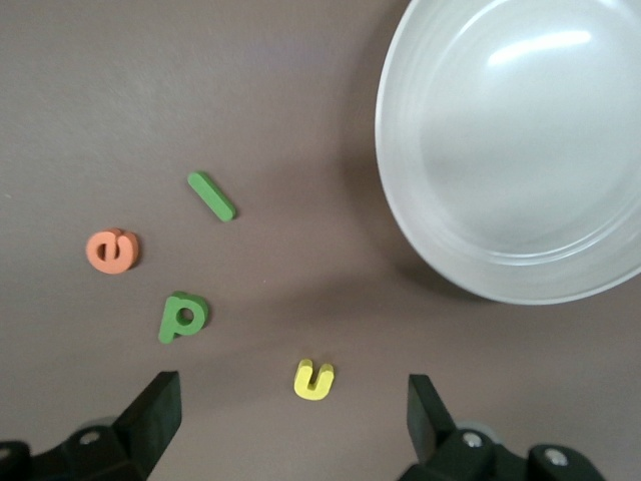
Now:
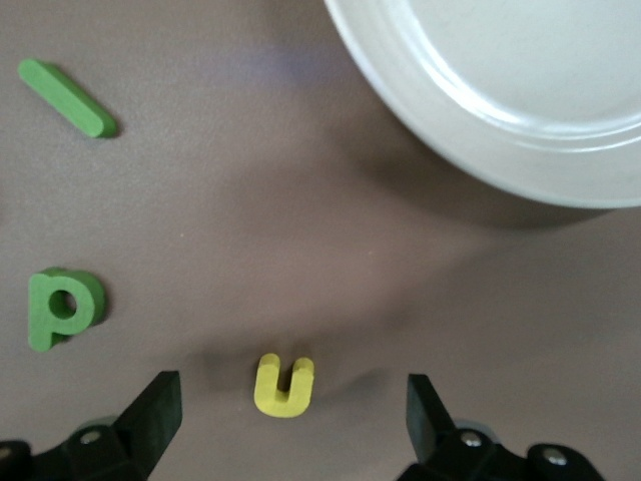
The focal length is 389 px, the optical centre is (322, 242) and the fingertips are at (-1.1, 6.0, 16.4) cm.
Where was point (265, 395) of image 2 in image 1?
[301, 384]
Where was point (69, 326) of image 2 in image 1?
[186, 330]
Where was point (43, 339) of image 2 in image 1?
[168, 336]
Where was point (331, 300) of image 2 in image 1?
[350, 330]
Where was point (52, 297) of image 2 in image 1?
[179, 311]
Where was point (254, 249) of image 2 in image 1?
[306, 293]
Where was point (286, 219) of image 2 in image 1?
[330, 278]
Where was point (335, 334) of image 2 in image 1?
[349, 351]
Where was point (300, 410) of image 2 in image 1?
[322, 396]
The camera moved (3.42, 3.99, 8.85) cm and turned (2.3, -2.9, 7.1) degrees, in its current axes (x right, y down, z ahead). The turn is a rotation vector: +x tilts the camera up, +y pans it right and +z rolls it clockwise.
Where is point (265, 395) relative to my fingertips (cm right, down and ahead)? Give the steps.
Match in image 1: (301, 384)
Lens distortion: small
With the camera's turn undone = (301, 384) rotated by (-2.3, 2.9, -7.1) degrees = (339, 402)
Shift in x = 339 - 265 = 74 px
Pixels from centre = 339 - 322 = 17 px
Depth = (focal length * move right - pixels from centre * move ahead) / shift = (389 * 3.42 - 17 * 8.85) / 74 = (1330.38 - 150.45) / 74 = 1179.93 / 74 = 15.9 cm
Right of the camera = (x - centre x) * depth / focal length = (265 - 322) * 15.9 / 389 = -2.3 cm
Down from the camera = (y - centre y) * depth / focal length = (395 - 242) * 15.9 / 389 = 6.3 cm
Offset = (right, down, depth) - fingertips = (-2.3, 6.3, 15.9) - (-1.1, 6.0, 16.4) = (-1.2, 0.3, -0.5) cm
Between the fingers? yes
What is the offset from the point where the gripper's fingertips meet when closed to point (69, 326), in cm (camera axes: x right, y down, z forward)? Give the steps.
Match in image 1: (186, 330)
Lens distortion: small
With the camera's turn undone = (186, 330) rotated by (-2.3, 2.9, -7.1) degrees = (219, 360)
Shift in x = 219 - 69 = 150 px
Pixels from centre = 219 - 322 = -103 px
Depth = (focal length * move right - pixels from centre * move ahead) / shift = (389 * 3.42 - (-103) * 8.85) / 150 = (1330.38 - (-911.55)) / 150 = 2241.93 / 150 = 14.9 cm
Right of the camera = (x - centre x) * depth / focal length = (69 - 322) * 14.9 / 389 = -9.7 cm
Down from the camera = (y - centre y) * depth / focal length = (326 - 242) * 14.9 / 389 = 3.2 cm
Offset = (right, down, depth) - fingertips = (-9.7, 3.2, 14.9) - (-1.1, 6.0, 16.4) = (-8.6, -2.8, -1.5) cm
Between the fingers? no
